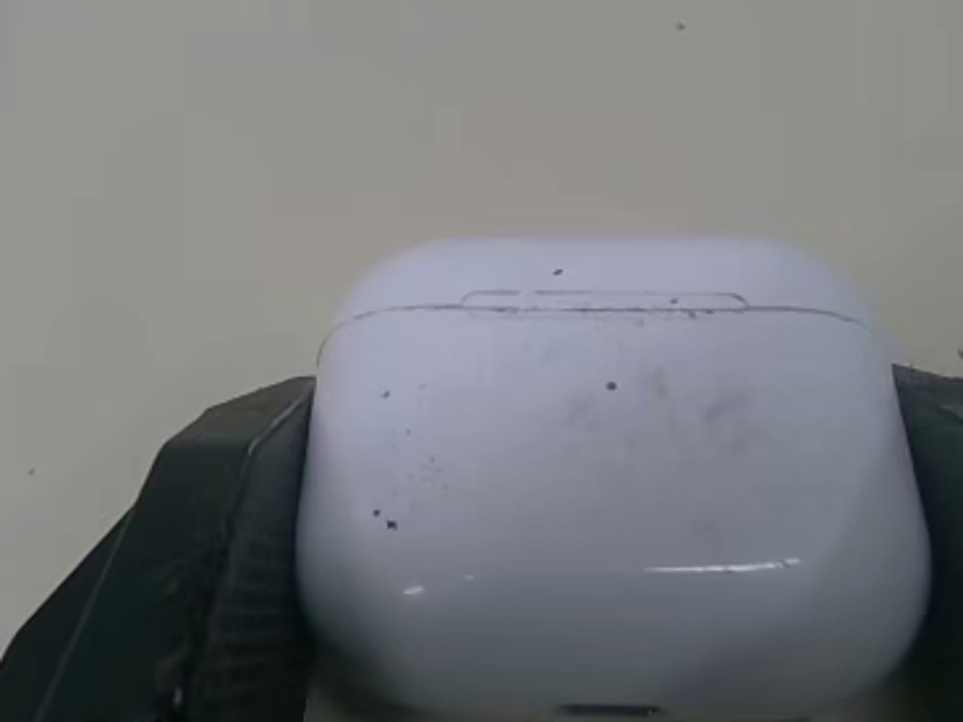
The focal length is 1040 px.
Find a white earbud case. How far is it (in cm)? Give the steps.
Pixel: (611, 469)
Opposite edges: (304, 483), (914, 483)
Apparent size = 914 - 304 = 610 px
Actual size ~ 4.7 cm
Distance from the camera = focal length * actual size / apparent size = 1040 * 4.7 / 610 = 8.0 cm
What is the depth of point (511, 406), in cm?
8.0
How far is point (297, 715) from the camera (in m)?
0.08
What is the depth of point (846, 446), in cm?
7.9
